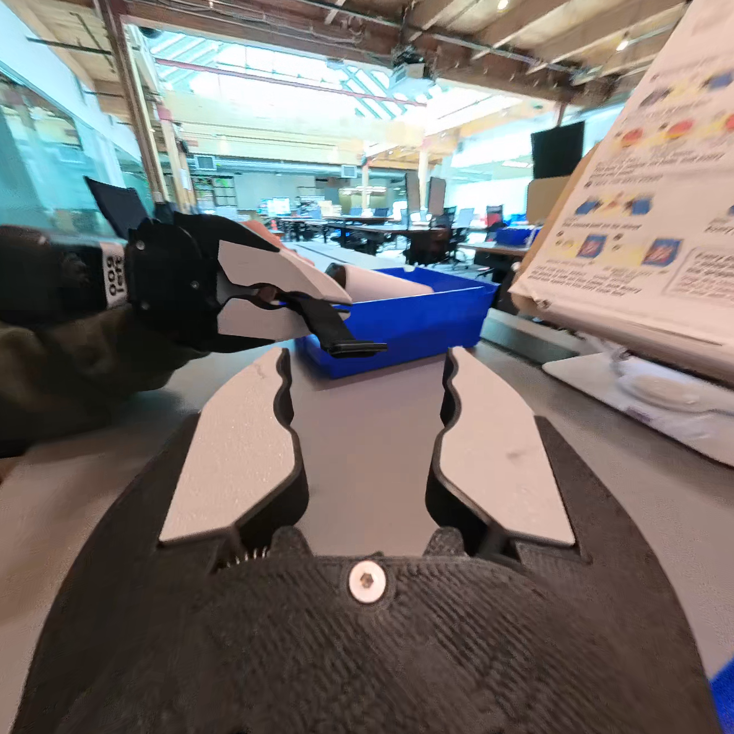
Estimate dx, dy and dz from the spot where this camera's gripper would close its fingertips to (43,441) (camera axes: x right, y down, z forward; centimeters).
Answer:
(-29.3, 7.5, 13.4)

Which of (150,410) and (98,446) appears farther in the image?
(150,410)

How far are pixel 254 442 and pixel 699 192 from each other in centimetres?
43.0

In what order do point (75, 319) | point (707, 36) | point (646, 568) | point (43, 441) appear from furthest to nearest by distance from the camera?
point (707, 36)
point (43, 441)
point (75, 319)
point (646, 568)

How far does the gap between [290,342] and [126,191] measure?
3.980 ft

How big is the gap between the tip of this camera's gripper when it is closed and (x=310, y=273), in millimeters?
87

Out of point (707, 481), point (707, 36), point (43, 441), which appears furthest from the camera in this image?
point (707, 36)

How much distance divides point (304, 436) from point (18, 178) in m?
5.906

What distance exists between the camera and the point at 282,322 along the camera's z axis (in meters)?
0.211

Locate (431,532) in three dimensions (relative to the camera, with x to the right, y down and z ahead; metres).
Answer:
(0.045, 0.115, 0.213)

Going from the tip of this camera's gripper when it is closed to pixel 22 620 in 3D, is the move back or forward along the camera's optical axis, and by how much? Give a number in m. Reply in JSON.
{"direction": "forward", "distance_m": 0.020}

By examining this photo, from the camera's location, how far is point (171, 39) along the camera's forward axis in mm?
4137

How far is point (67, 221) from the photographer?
14.034 ft

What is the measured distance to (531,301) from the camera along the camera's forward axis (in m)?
0.380

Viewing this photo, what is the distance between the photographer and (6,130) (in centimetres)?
360.4

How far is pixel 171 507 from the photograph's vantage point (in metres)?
0.065

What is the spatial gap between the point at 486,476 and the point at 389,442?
0.755 feet

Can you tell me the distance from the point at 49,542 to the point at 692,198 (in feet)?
1.914

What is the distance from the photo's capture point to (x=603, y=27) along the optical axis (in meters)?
4.253

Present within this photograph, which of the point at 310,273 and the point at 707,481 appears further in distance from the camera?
the point at 707,481

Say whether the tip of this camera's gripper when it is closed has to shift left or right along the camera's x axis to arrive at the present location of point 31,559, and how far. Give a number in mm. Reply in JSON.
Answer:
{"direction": "left", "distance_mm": 211}

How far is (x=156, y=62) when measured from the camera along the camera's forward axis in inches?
176.96

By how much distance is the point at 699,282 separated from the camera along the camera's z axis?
26.4 cm

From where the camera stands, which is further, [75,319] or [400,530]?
[400,530]

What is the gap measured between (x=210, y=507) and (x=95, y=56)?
7.425m

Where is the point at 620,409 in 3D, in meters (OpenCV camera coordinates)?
(0.282, 0.047, 0.342)

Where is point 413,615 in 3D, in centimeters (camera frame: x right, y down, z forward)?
(0.7, 3.7, 4.6)
